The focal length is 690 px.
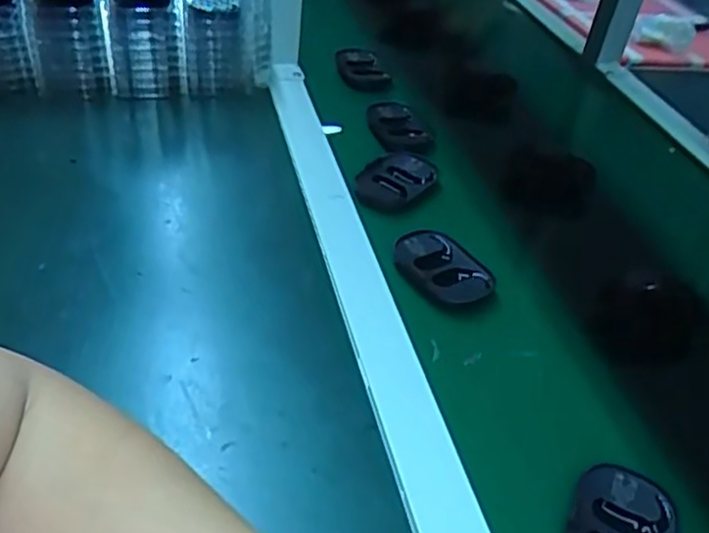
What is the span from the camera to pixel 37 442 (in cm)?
30.7

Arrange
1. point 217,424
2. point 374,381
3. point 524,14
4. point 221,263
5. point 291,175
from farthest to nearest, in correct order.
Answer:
point 524,14 > point 291,175 > point 221,263 > point 374,381 > point 217,424

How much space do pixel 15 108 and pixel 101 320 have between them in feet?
1.091

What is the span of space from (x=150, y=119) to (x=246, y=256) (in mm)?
241

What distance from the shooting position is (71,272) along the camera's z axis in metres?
0.528

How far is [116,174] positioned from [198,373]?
0.266 metres

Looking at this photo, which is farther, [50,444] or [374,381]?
[374,381]

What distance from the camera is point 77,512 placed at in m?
0.286

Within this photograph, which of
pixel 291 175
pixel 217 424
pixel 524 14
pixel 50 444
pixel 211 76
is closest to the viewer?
pixel 50 444

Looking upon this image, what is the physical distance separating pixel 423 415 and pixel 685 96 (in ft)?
2.692

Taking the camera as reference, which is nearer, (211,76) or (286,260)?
(286,260)

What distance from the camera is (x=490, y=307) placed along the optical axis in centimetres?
52.4

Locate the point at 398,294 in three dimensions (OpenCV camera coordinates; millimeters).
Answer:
(34, 22, 534)

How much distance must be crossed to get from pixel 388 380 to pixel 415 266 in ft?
0.371

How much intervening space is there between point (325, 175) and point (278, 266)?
13.1 centimetres

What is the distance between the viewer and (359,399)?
44.8cm

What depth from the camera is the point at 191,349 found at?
1.522 ft

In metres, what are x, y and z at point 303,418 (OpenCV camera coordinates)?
(-0.032, 0.095, 0.430)

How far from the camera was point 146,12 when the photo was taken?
26.01 inches

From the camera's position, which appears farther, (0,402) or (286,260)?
(286,260)

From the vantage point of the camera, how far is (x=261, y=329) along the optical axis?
483 millimetres

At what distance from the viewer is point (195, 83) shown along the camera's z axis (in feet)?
2.370

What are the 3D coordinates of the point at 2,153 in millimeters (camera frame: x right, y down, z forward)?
(-335, -108, 658)
